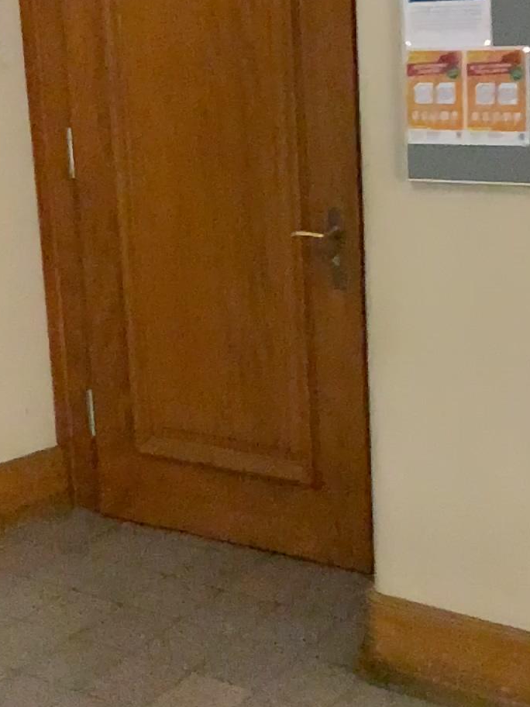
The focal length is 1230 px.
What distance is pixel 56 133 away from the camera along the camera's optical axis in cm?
393

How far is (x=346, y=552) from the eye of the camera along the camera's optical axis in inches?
145

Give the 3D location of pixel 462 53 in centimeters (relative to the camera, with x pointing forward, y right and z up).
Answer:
(255, 42, 64)

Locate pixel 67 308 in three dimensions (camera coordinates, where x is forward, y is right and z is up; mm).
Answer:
(4085, -641, 149)

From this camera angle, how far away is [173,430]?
397 cm

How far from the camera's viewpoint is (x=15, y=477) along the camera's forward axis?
13.7ft

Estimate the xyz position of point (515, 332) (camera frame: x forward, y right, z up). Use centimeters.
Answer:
(267, 55, 5)

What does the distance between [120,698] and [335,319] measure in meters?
1.16

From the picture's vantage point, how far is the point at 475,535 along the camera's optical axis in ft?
9.41

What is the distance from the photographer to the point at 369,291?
2850mm

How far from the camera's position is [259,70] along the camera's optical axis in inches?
136

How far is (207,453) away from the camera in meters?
3.91

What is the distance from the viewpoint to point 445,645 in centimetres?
295
